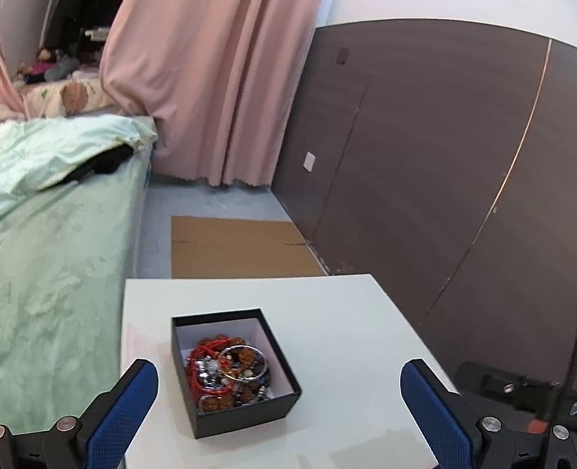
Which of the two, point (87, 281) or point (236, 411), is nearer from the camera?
point (236, 411)

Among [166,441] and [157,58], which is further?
[157,58]

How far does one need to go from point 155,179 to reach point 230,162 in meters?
0.504

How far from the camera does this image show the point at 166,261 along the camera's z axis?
108.4 centimetres

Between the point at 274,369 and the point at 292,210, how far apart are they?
1.408 metres

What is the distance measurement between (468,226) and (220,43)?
141.9cm

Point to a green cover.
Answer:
(5, 289)

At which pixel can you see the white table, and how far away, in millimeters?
(346, 340), 388 millimeters

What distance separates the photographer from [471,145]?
677 mm

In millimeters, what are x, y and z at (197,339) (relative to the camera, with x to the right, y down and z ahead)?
(-102, 116, 299)

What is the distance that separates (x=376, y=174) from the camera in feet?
3.440

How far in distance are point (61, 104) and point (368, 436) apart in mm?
1918

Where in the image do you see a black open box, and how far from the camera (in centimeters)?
(244, 412), 21.7 centimeters

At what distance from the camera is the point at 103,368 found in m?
0.248

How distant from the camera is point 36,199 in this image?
1.540 feet

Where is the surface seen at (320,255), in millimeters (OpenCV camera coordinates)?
(150, 96, 1374)

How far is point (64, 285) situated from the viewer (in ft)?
1.049

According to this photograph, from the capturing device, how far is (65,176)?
0.555 m

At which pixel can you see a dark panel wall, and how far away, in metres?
[441,160], 0.776 metres

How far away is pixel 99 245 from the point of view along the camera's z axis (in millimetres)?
425

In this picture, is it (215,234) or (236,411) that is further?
(215,234)
